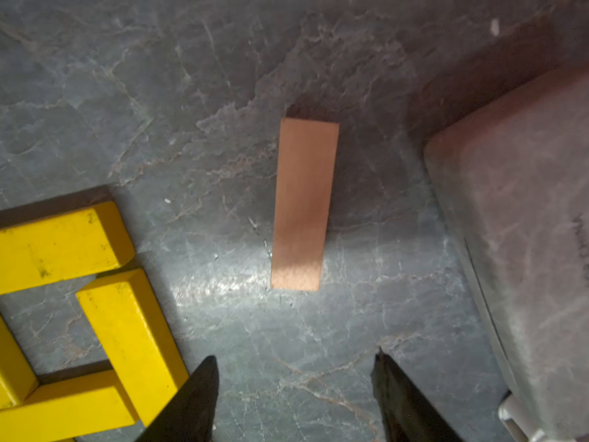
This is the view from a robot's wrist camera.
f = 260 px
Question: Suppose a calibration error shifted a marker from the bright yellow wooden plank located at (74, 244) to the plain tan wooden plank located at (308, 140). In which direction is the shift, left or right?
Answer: right

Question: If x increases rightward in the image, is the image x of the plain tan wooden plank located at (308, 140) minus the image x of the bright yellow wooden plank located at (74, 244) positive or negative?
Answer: positive

